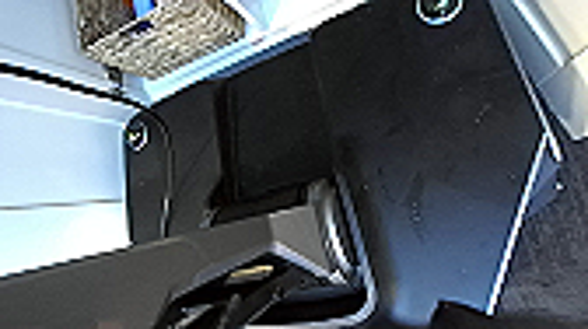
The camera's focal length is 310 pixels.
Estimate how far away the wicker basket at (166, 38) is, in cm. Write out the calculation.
Actual size ≈ 34.7 cm
Opposite edges: (82, 38), (239, 38)
Size in the image = 239 − 82 = 157 px
Depth = focal length × actual size ÷ size in the image = 310 × 34.7 ÷ 157 = 68.5 cm
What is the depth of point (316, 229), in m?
0.31
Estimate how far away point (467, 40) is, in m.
0.37
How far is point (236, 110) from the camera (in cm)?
55.2
